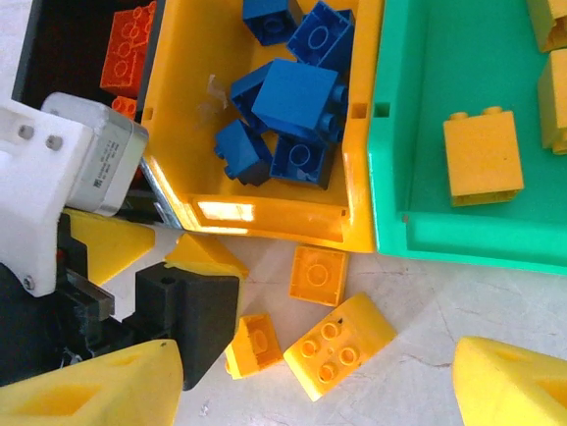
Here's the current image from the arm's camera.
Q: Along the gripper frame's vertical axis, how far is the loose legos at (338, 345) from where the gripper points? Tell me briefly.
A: The gripper should go 84 millimeters down.
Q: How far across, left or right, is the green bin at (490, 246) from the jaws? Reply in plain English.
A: 80 millimeters to the right to line up with the green bin at (490, 246).
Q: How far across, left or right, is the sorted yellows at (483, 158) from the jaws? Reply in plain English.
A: 80 millimeters to the right to line up with the sorted yellows at (483, 158).
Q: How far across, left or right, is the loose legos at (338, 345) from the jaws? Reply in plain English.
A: 14 millimeters to the right to line up with the loose legos at (338, 345).
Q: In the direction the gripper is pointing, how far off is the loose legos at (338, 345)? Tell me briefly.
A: Something like 88 millimeters.
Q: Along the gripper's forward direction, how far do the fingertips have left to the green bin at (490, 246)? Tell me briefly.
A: The green bin at (490, 246): 82 millimeters.
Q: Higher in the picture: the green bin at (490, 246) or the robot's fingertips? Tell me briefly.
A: In the picture, the green bin at (490, 246) appears higher than the robot's fingertips.
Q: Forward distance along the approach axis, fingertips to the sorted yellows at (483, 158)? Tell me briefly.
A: I'd say 107 millimeters.
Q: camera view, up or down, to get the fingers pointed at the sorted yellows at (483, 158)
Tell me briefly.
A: Up, in the camera frame.
